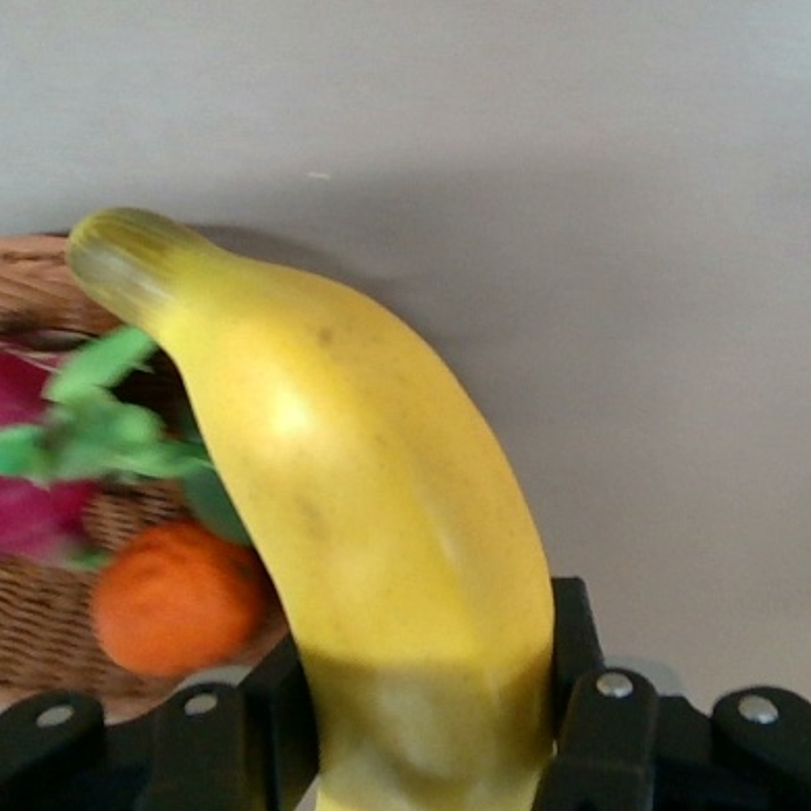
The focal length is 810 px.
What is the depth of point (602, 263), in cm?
36.8
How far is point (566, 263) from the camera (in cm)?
37.1
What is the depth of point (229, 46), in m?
0.371
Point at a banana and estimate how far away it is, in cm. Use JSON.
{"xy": [367, 475], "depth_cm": 11.0}
